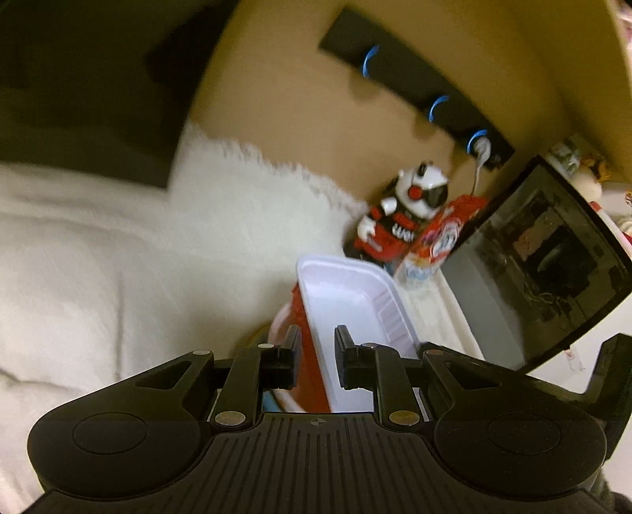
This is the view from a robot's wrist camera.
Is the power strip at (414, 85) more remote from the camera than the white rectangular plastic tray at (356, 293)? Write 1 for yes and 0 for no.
1
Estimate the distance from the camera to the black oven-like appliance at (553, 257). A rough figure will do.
Roughly 18 inches.
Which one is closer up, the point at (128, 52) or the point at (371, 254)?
The point at (128, 52).
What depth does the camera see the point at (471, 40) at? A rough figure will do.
Roughly 14 inches.
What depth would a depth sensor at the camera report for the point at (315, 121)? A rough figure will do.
Roughly 18 inches.
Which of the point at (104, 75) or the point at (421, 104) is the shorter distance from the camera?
The point at (104, 75).
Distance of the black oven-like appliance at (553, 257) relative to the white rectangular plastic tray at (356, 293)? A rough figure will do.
Roughly 19 inches.
